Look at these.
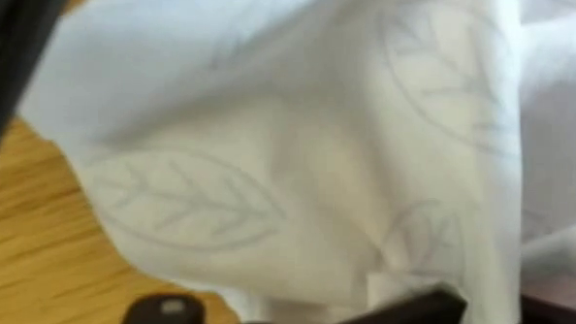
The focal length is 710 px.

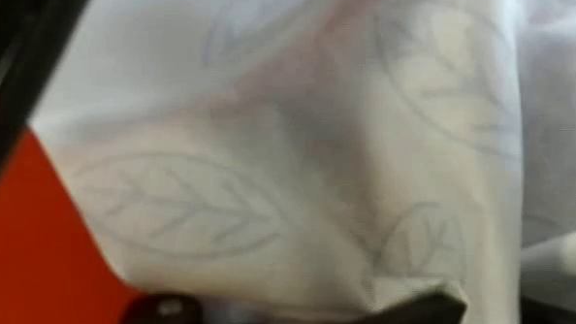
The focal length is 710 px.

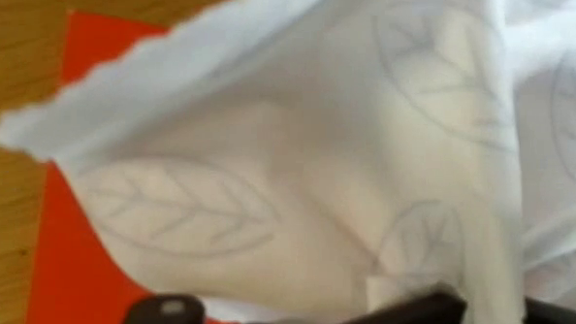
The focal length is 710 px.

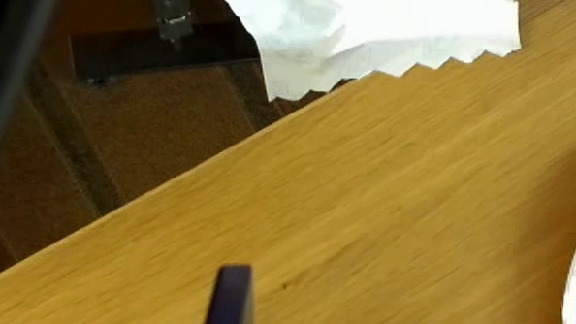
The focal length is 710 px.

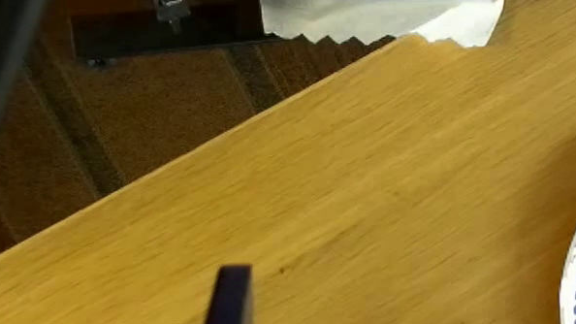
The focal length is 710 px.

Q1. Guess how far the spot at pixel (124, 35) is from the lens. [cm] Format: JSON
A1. {"result_cm": 127.8}

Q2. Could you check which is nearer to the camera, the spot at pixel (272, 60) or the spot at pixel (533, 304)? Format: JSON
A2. {"result": "spot at pixel (533, 304)"}

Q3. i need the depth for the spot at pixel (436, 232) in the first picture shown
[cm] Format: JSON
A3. {"result_cm": 14.0}

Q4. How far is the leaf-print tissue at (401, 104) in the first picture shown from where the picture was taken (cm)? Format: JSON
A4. {"result_cm": 14.2}

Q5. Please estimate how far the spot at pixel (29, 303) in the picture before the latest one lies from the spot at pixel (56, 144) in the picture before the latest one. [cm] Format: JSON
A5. {"result_cm": 85.8}

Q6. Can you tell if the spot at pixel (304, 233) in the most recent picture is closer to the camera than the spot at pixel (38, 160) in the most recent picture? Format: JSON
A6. {"result": true}

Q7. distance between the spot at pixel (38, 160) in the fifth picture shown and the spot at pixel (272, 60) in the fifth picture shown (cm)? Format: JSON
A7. {"result_cm": 46.7}

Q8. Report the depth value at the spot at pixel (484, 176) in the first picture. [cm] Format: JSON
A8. {"result_cm": 13.5}

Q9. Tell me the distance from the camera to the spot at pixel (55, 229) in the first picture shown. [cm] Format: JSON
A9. {"result_cm": 19.8}

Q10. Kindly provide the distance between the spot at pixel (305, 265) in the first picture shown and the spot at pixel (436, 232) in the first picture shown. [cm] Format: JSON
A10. {"result_cm": 2.8}

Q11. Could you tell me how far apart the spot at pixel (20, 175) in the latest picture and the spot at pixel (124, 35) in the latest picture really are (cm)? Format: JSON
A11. {"result_cm": 31.6}

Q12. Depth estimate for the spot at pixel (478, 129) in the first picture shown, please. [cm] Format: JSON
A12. {"result_cm": 13.6}

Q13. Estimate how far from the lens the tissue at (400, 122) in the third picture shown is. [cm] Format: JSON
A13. {"result_cm": 14.5}

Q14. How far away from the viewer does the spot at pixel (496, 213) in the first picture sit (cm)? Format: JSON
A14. {"result_cm": 13.4}

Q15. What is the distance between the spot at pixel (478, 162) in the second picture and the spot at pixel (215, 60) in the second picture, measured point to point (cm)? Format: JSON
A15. {"result_cm": 5.5}

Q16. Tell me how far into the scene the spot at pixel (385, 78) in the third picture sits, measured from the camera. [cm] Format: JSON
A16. {"result_cm": 14.6}

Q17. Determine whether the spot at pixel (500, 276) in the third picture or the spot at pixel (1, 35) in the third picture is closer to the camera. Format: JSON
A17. {"result": "spot at pixel (500, 276) in the third picture"}

